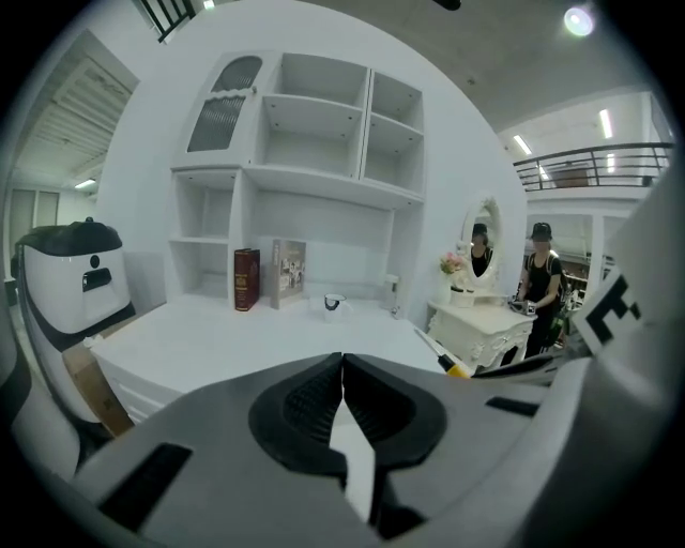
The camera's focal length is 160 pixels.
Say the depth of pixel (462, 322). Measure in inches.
roughly 29.3 inches
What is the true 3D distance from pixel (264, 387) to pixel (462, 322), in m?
roughly 1.008 meters
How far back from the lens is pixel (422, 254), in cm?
roughly 92.5 centimeters
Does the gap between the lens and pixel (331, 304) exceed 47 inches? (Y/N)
N
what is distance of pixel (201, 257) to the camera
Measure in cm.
roughly 65.8 centimeters
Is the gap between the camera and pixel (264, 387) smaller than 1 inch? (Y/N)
N
